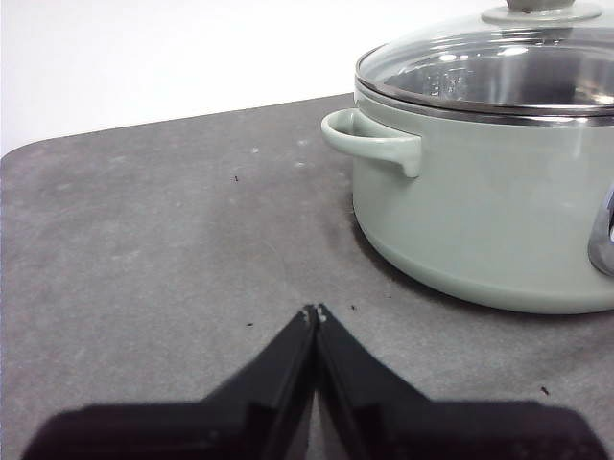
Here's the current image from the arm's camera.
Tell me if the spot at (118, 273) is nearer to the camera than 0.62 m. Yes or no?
Yes
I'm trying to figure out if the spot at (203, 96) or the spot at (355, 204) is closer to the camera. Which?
The spot at (355, 204)
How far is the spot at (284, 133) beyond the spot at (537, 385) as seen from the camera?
About 0.384 m
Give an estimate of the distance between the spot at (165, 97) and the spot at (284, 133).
About 0.251 m
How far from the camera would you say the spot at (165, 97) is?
About 0.736 m
